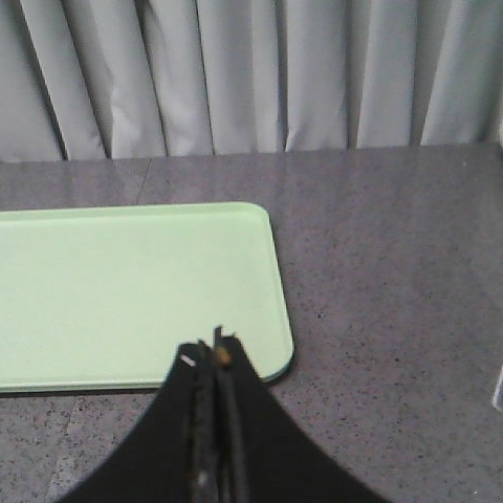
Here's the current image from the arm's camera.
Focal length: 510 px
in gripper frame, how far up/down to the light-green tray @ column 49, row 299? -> You'd move 5.7 inches down.
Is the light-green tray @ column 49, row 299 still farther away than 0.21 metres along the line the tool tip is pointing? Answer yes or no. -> Yes.
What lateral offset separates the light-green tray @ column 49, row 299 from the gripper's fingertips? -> Looks like 5.6 inches left.
